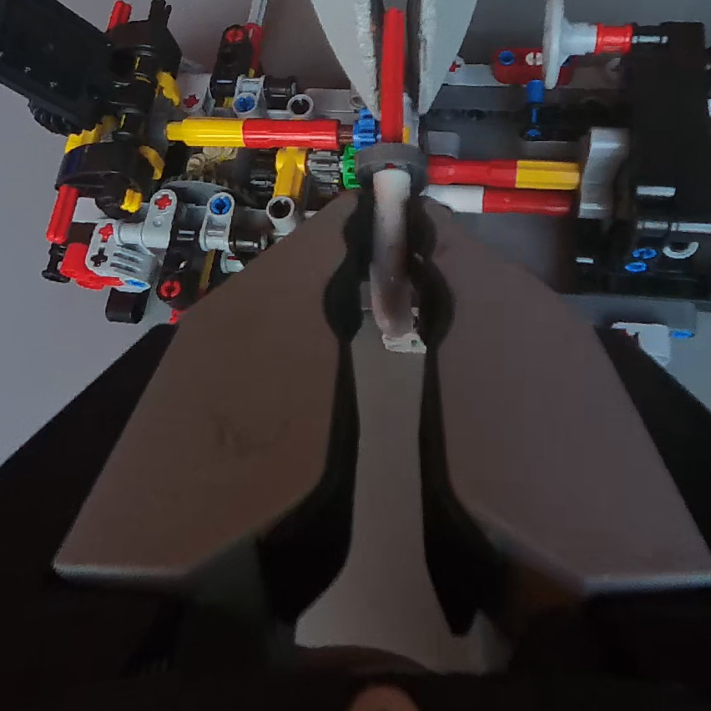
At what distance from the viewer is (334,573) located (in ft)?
0.268

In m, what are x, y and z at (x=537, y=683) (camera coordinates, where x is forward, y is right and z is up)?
(0.056, 0.015, -0.025)

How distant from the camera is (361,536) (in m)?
0.177

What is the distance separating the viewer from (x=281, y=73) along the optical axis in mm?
217

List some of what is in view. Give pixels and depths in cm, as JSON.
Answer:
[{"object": "red axle", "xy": [394, 68], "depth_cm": 14.1}, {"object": "pale grey bushed pin", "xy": [388, 241], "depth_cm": 13.8}]

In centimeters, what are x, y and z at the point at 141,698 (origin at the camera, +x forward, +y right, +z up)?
(5.7, -1.6, -2.5)

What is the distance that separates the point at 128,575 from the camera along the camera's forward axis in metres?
0.069

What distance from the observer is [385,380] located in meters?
0.186

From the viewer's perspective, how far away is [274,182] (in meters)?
0.175

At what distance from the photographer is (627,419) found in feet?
0.266

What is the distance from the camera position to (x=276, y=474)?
3.03 inches
